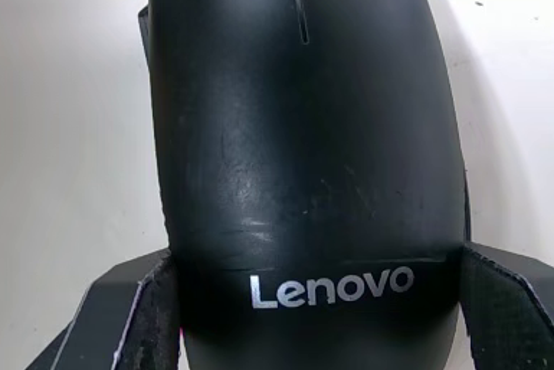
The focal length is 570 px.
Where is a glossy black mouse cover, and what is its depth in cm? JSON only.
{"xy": [312, 170], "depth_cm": 9.0}
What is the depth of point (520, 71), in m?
0.14
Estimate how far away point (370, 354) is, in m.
0.09
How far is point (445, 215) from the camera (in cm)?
9.5
